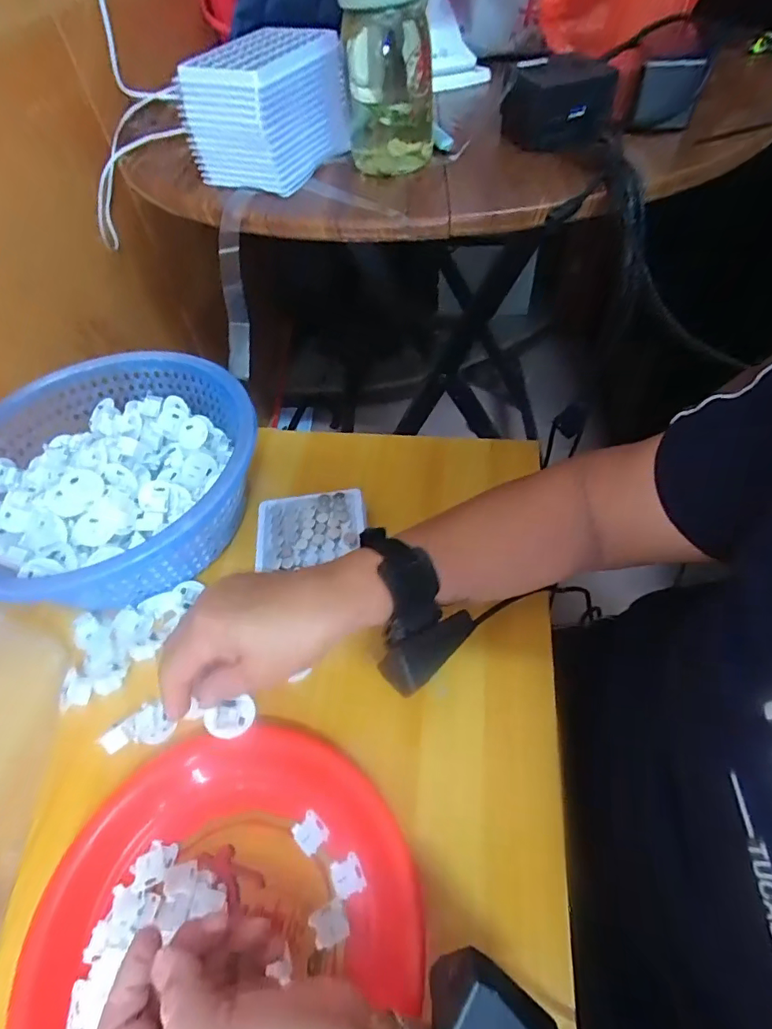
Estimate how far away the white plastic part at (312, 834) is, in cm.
33.7
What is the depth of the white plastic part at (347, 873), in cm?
32.1
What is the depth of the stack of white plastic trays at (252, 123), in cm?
45.4
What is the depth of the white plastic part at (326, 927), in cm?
30.8
